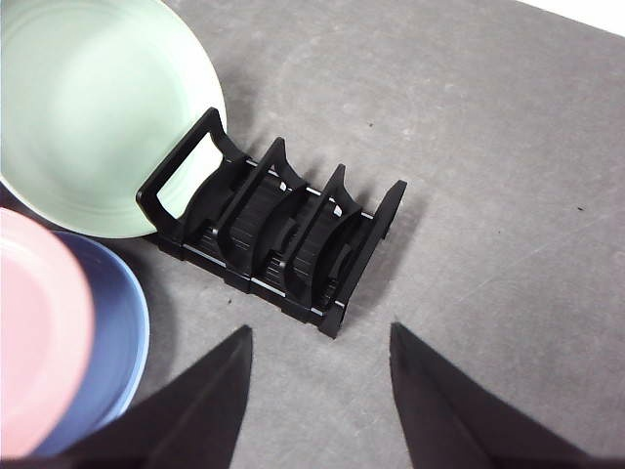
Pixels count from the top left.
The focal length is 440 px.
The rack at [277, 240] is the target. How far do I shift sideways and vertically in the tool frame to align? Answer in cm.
Left by 3.8 cm; down by 7.5 cm.
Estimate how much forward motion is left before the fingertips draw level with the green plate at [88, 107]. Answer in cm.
25.9 cm.
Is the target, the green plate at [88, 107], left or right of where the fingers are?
Left.
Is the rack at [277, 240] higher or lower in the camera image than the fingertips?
Higher.
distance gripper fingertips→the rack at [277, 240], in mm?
269 mm.
